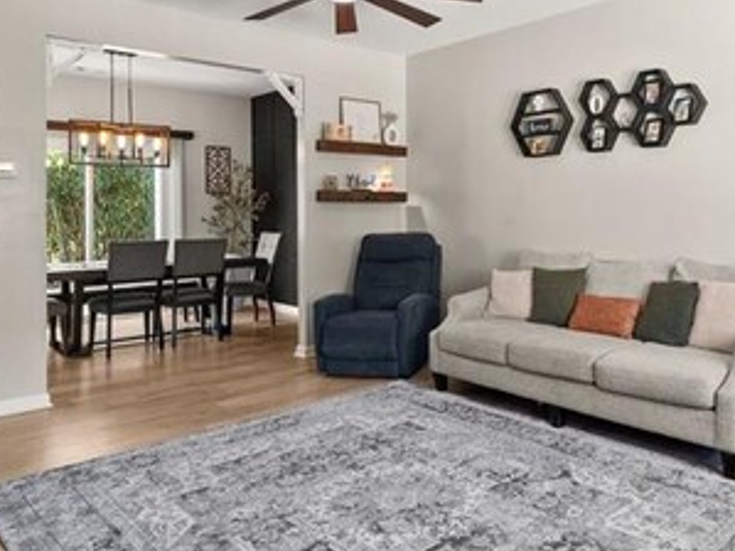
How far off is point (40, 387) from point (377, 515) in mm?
2763

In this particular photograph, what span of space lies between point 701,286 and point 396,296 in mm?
2454

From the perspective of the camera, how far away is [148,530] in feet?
8.99

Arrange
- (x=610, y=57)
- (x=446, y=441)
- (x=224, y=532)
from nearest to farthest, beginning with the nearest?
(x=224, y=532) < (x=446, y=441) < (x=610, y=57)

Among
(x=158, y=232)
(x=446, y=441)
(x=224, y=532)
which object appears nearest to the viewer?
(x=224, y=532)

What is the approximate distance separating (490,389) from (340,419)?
99 centimetres

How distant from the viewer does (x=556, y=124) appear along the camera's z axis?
14.7 feet

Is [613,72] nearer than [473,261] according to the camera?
Yes

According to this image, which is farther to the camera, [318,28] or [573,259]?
[318,28]

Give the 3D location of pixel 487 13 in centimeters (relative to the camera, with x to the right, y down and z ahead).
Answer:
(88, -190, 451)

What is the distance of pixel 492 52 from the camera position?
16.3 ft

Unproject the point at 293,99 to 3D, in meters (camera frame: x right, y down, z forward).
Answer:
(-0.54, -1.43, 5.42)

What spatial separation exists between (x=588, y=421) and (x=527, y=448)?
0.66 m

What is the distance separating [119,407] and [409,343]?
1.75 metres

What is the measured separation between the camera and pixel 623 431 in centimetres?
337

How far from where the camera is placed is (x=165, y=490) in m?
3.07

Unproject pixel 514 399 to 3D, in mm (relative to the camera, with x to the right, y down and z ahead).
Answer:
(943, 765, 4085)

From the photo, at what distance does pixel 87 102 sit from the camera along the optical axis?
7859 mm

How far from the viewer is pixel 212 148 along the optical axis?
27.8 ft

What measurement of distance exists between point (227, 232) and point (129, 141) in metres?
1.60

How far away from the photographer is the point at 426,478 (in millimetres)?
2947

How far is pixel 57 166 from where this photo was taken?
800 centimetres
